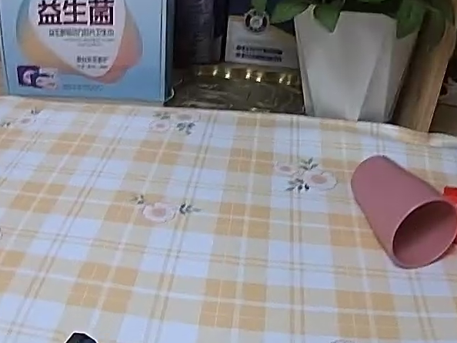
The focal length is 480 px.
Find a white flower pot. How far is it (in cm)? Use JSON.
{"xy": [352, 69], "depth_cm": 56.8}
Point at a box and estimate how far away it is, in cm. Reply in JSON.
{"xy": [83, 11], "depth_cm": 58.1}
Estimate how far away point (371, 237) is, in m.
0.442
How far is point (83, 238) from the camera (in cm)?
38.7
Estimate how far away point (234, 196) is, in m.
0.466
